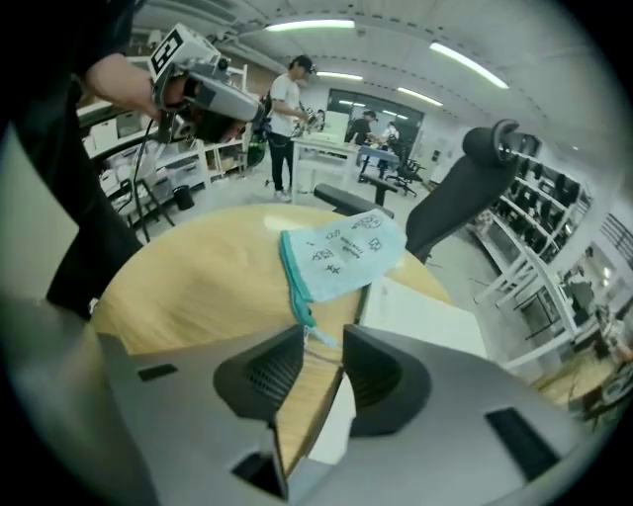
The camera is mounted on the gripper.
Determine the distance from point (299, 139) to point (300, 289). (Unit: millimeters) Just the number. 1357
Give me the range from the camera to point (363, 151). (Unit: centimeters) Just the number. 236.0
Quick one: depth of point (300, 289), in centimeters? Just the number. 19.6
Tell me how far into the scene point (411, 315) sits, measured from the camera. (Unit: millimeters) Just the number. 181
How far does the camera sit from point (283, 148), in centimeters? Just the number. 139.7
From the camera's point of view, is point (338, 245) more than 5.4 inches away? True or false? True.
